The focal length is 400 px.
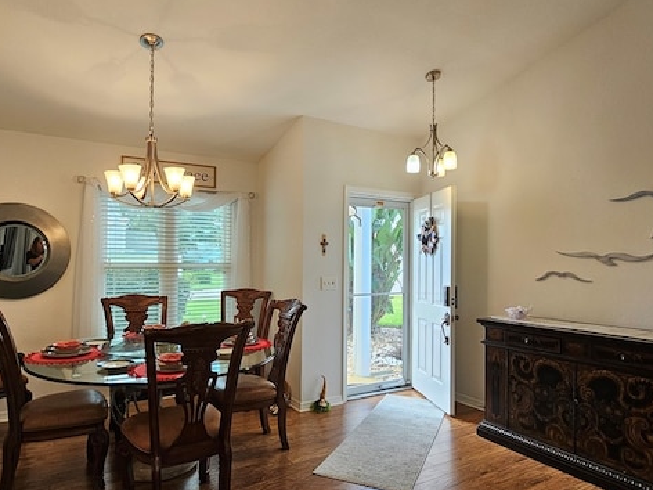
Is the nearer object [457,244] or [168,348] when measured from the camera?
[168,348]

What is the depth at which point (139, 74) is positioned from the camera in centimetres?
286

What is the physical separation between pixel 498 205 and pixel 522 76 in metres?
1.10

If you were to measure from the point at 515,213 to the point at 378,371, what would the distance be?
7.07ft

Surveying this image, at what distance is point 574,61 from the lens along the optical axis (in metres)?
3.09

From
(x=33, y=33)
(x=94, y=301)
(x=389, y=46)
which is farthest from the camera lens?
(x=94, y=301)

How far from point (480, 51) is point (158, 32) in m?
2.32

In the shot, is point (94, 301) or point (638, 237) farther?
point (94, 301)

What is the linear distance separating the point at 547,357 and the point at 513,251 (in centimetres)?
105

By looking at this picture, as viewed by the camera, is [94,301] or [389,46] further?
[94,301]

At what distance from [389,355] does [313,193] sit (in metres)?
2.02

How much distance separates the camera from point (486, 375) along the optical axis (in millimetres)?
3111

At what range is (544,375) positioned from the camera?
9.02 ft

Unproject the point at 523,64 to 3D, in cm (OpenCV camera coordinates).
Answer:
(162, -149, 339)

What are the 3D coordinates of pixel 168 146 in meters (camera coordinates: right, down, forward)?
(-1.63, -1.01, 4.05)

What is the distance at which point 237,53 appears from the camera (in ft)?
9.05

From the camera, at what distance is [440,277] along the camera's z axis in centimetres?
367

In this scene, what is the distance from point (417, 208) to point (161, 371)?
9.79 ft

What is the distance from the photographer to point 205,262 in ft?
13.9

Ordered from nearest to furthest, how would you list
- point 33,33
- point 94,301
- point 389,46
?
point 33,33 < point 389,46 < point 94,301

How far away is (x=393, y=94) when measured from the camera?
3.55 meters

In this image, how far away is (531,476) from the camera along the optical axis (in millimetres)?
2506

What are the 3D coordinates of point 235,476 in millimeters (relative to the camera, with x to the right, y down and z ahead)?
(-572, 1458, 2419)
